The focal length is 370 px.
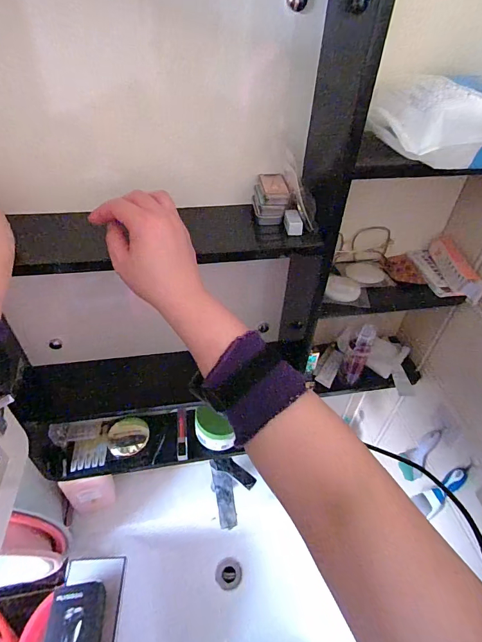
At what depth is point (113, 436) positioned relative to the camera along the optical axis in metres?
0.704

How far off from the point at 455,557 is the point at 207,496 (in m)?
0.814

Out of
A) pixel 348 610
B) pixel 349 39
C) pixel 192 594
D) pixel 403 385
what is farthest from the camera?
pixel 192 594

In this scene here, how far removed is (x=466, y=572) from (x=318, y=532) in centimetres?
10.5

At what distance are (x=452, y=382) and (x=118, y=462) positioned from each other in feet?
1.939

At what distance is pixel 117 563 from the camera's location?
2.621ft

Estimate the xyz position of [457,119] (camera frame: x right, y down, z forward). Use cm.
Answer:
(18.8, -17.5, 31.0)

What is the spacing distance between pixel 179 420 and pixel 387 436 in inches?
16.86

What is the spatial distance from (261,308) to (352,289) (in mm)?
169

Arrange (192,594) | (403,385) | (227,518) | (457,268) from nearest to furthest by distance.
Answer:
(457,268)
(403,385)
(227,518)
(192,594)

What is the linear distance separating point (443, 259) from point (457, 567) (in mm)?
392

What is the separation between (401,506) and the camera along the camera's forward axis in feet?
0.957

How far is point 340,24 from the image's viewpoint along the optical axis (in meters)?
0.346

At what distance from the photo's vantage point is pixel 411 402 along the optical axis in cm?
68.4

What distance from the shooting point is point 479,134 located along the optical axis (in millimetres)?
328

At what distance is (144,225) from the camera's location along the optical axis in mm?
333

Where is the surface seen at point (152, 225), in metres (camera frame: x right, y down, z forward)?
(-0.081, -0.088, 0.333)

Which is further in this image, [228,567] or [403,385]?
[228,567]

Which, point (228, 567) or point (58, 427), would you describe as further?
point (228, 567)

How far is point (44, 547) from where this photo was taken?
2.513 feet

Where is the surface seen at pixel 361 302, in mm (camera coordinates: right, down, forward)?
(163, -26, 495)

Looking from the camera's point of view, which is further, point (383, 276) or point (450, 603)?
point (383, 276)

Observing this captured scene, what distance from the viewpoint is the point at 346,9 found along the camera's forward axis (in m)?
0.335
